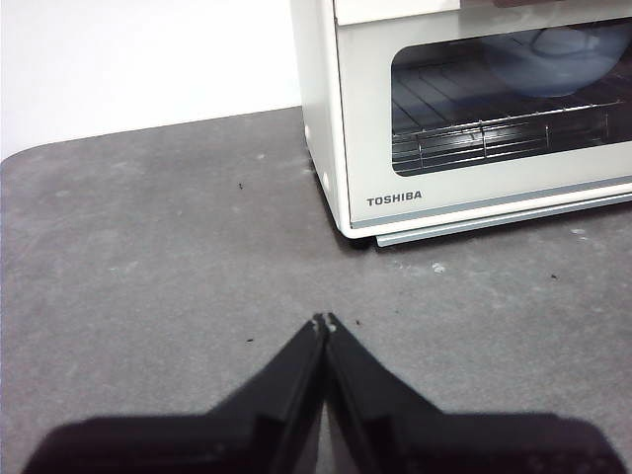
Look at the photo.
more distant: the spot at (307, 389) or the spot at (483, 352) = spot at (483, 352)
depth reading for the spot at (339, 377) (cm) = 9
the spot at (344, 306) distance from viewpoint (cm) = 32
